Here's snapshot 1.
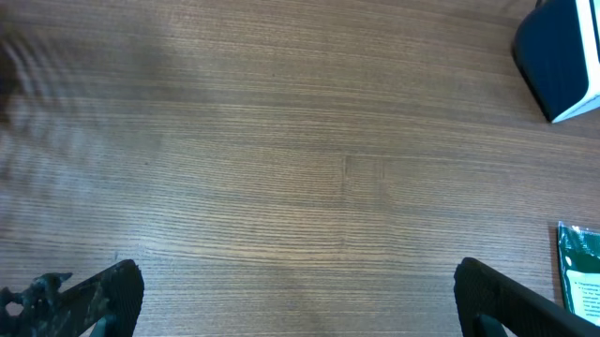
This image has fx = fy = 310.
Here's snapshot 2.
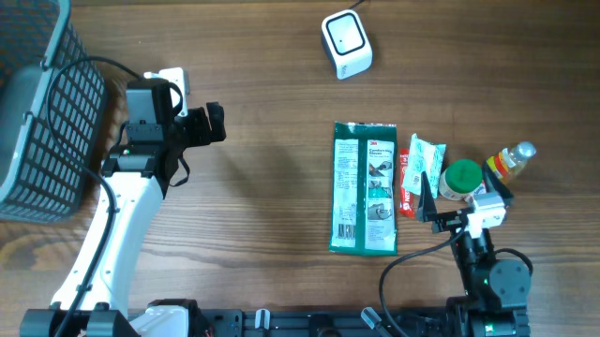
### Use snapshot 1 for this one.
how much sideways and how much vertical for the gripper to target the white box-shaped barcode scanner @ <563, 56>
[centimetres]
25 to the right / 4 up

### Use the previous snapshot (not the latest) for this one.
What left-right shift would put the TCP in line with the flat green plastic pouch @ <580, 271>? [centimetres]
26 to the right

